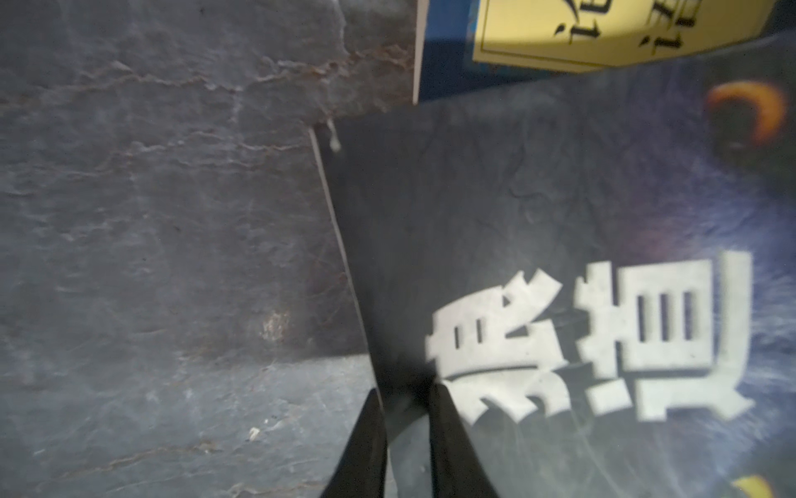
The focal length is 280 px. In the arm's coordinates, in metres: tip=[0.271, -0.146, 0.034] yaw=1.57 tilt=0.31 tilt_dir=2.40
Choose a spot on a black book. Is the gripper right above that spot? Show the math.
Black book: at (626, 358)
Going straight down, the gripper lands at: (401, 403)
Error right in the image ≈ 0.073 m
Error up in the image ≈ 0.015 m
Image right, in the arm's axes = (cos(yaw), sin(yaw)) = (cos(1.57), sin(1.57)) = (0.001, 1.000)
Image up, in the arm's axes = (-sin(yaw), cos(yaw)) = (-1.000, 0.001)
Move = error right * image right + error up * image up = 0.073 * (0.001, 1.000) + 0.015 * (-1.000, 0.001) = (-0.015, 0.073) m
New position = tip + move = (0.271, -0.146) + (-0.015, 0.073) = (0.256, -0.073) m
Length of the move = sqrt((-0.015)^2 + 0.073^2) = 0.075 m
Lined up (within 0.02 m)? 0.075 >= 0.02, so no
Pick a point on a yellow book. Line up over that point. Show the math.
Yellow book: at (559, 35)
Going straight down, the gripper lands at: (401, 403)
Error right in the image ≈ 0.051 m
Error up in the image ≈ 0.109 m
Image right, in the arm's axes = (cos(yaw), sin(yaw)) = (cos(1.57), sin(1.57)) = (0.001, 1.000)
Image up, in the arm's axes = (-sin(yaw), cos(yaw)) = (-1.000, 0.001)
Move = error right * image right + error up * image up = 0.051 * (0.001, 1.000) + 0.109 * (-1.000, 0.001) = (-0.109, 0.051) m
New position = tip + move = (0.271, -0.146) + (-0.109, 0.051) = (0.162, -0.095) m
Length of the move = sqrt((-0.109)^2 + 0.051^2) = 0.120 m
Lined up before the move (within 0.02 m)? 0.120 >= 0.02, so no
